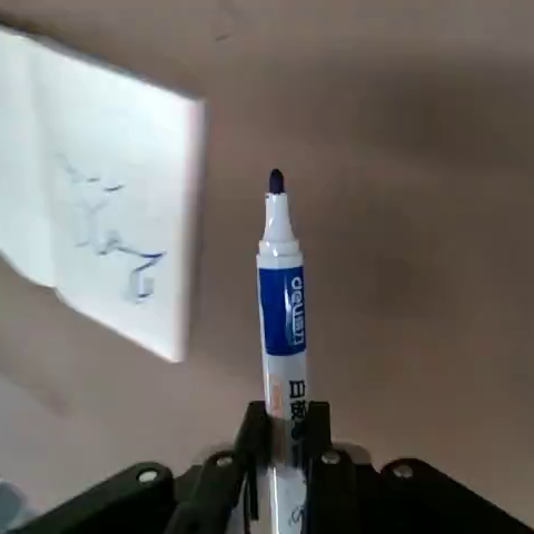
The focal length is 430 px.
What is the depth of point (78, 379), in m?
0.457
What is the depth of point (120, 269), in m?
0.325
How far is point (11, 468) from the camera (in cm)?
69.2
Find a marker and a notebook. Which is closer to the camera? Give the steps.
Marker: pixel (280, 260), depth ≈ 12.2 cm
Notebook: pixel (80, 155), depth ≈ 29.6 cm
Depths: 12.2 < 29.6
Closer: marker
